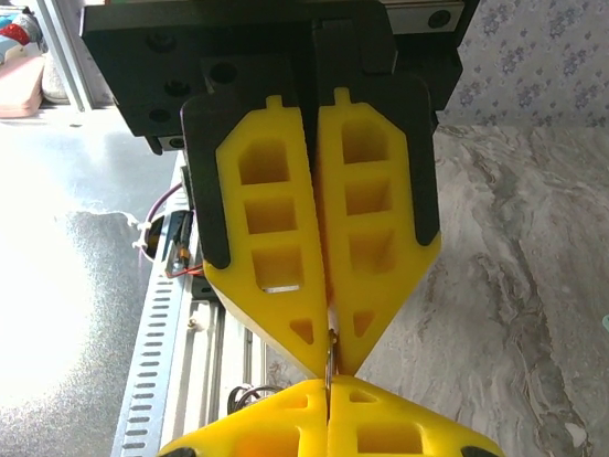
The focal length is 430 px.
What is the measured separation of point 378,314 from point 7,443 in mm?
423

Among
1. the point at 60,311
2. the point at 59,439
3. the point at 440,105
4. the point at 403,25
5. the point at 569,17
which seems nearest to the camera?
the point at 403,25

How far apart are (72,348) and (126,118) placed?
39.3 cm

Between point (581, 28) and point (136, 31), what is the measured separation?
2.733ft

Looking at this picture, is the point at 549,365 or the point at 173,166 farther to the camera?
the point at 173,166

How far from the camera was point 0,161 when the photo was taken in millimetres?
630

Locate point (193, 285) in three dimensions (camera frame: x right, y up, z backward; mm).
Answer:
(-123, -63, -484)

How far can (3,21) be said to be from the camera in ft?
2.81

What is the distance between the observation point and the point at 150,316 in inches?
18.33

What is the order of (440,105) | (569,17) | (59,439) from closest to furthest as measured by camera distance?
(440,105)
(59,439)
(569,17)

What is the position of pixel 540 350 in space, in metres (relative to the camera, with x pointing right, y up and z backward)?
(0.253, -0.131, -0.448)

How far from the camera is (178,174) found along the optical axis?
0.63 m

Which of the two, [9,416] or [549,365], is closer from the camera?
[9,416]

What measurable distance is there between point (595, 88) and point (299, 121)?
0.91 metres

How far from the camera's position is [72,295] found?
0.48 metres

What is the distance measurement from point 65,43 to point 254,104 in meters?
0.70

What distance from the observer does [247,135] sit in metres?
0.10

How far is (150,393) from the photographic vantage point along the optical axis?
0.41 m

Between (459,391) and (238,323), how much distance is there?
235 mm

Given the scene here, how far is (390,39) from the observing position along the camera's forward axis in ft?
0.33

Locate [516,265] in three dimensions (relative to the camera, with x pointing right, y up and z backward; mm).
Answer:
(268, -47, -530)

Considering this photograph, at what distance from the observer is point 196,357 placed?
1.423ft

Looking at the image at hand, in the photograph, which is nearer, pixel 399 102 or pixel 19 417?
pixel 399 102
